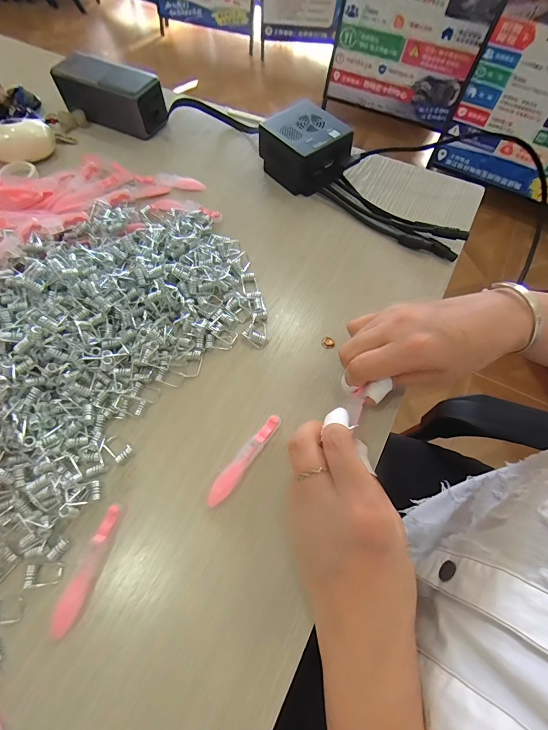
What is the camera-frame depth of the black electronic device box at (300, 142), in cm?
38.7
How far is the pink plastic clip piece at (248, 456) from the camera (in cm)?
25.9
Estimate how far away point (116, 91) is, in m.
0.41
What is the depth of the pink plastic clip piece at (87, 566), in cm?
22.7
